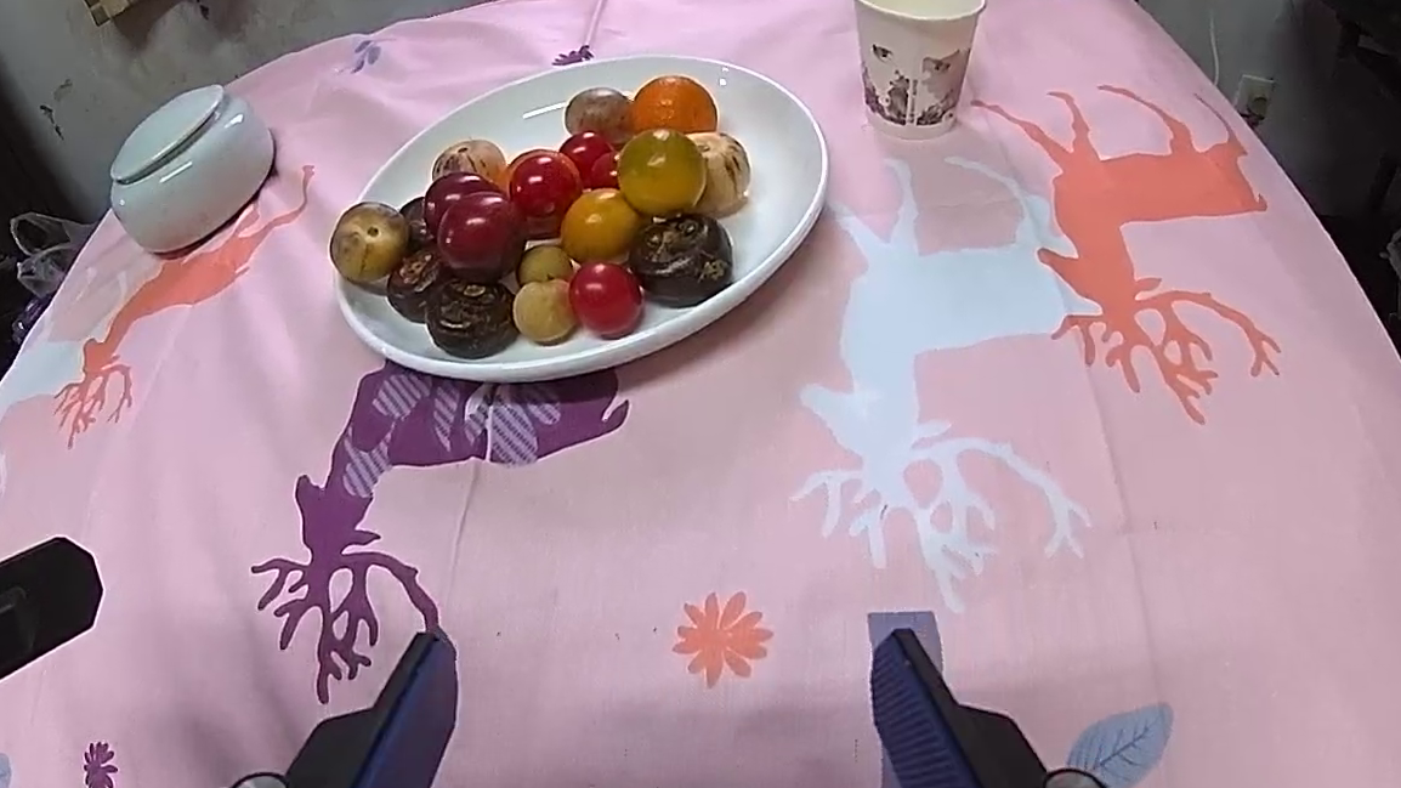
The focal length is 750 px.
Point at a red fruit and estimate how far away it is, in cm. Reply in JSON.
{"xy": [485, 232], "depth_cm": 30.8}
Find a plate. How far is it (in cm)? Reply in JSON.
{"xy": [519, 117], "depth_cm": 42.7}
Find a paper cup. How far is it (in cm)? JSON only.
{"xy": [936, 24], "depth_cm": 30.4}
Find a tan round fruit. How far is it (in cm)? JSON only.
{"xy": [545, 315], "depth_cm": 31.4}
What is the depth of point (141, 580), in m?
0.306
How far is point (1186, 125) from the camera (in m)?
0.330
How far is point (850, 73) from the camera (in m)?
0.419
